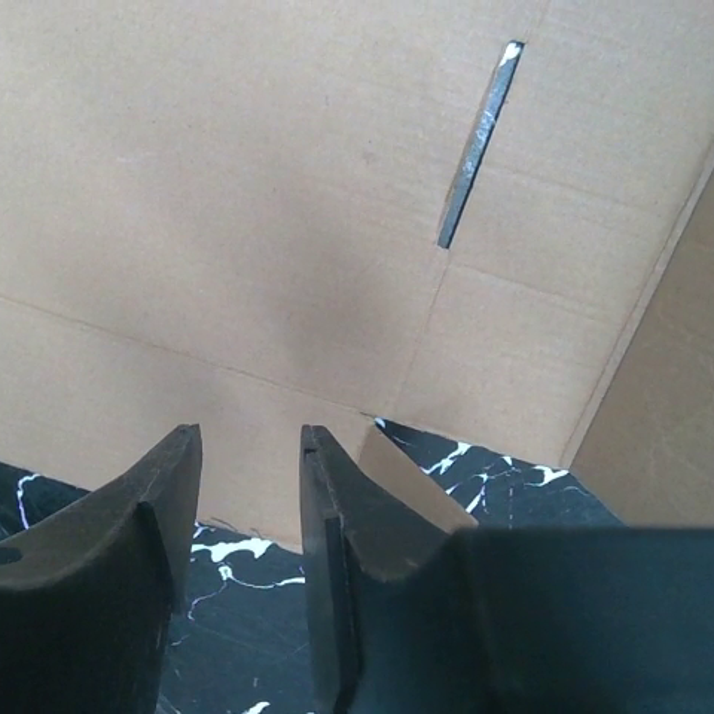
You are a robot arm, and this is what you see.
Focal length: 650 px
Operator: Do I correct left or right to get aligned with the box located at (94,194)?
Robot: left
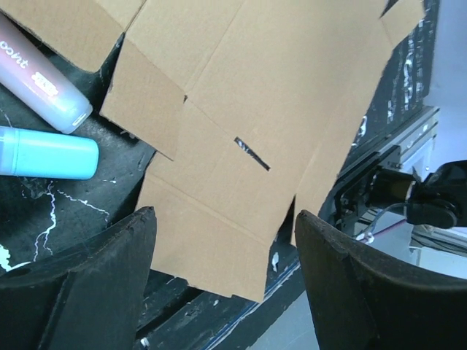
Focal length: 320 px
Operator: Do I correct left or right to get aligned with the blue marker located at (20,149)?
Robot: left
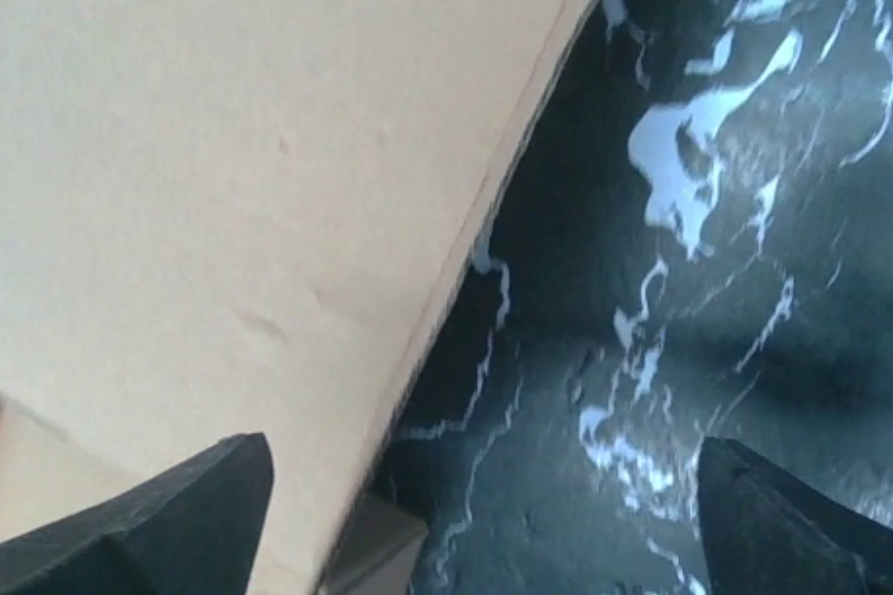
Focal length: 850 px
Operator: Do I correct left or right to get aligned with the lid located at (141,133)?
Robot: left
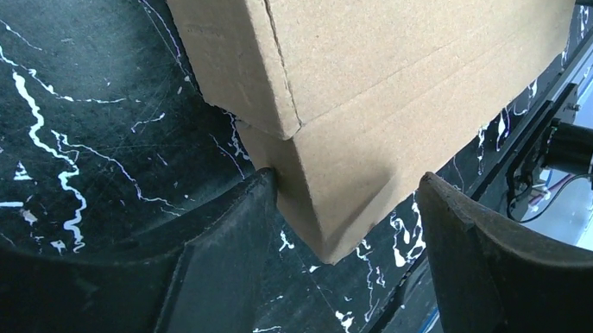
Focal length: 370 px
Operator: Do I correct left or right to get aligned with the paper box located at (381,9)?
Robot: right
